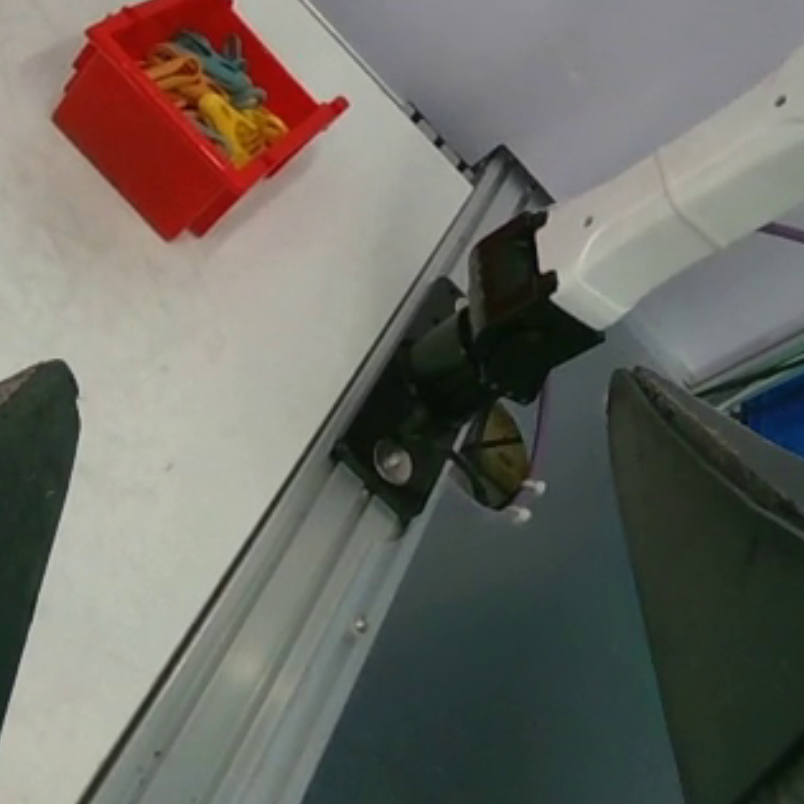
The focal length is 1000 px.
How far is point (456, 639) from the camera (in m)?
0.58
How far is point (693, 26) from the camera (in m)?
0.79
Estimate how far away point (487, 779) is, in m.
0.55
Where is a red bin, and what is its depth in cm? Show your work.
Location: (143, 143)
Opposite edges: (113, 15), (261, 179)
Apparent span = sqrt((261 - 113)^2 + (179 - 15)^2) = 221 px
Physical span ≈ 12.0 cm
Depth = focal length * physical span / apparent span = 1000 * 12.0 / 221 = 54.3 cm
